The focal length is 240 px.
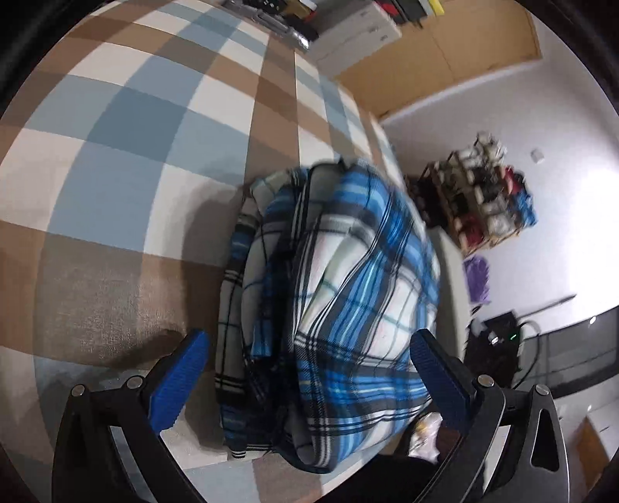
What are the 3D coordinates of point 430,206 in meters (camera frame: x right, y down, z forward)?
(0.797, -0.374, 1.389)

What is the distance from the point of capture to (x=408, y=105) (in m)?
1.671

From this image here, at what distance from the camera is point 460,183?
1.228 m

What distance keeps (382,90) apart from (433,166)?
0.846m

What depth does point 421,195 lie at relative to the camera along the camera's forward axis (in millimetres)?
1429

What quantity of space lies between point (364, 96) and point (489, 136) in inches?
42.59

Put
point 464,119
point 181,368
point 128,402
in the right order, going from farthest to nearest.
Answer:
point 464,119, point 181,368, point 128,402

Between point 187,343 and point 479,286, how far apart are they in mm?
1395

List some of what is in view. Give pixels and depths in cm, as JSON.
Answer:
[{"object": "shoe rack", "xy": [484, 194], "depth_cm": 107.1}]

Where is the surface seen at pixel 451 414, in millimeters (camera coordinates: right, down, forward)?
(52, 55, 63)

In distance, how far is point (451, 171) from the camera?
4.203ft

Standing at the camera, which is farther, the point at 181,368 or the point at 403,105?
the point at 403,105

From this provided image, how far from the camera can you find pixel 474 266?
3.612 ft

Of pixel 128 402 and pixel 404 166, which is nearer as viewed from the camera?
pixel 128 402

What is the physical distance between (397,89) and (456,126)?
58.1cm

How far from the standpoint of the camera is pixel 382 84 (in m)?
1.477

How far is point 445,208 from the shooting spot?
1280 millimetres

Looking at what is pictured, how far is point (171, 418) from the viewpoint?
0.065 m
